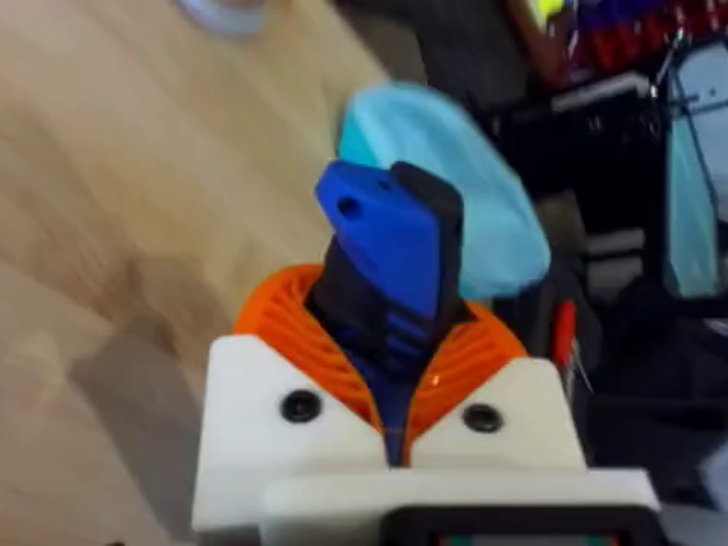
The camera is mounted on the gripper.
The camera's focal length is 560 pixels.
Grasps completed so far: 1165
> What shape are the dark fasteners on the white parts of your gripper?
They are round.
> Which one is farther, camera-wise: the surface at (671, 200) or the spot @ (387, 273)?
It would be the surface at (671, 200).
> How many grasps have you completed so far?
1165 grasps
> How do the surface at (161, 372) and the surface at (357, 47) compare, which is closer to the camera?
That's the surface at (161, 372).
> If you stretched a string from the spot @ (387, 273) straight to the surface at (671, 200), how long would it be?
168.4 centimetres
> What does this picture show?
It shows a gripper with orange fingers holding a blue and black object over a wooden surface, with a blurry cluttered area to the right.
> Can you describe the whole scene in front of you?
My gripper, with white parts and orange ribbed fingers, is holding a blue and black object above a light wooden surface. A light blue item lies behind it near the edge of the surface. On the right is a blurry, dark, cluttered area with a red object and other items.
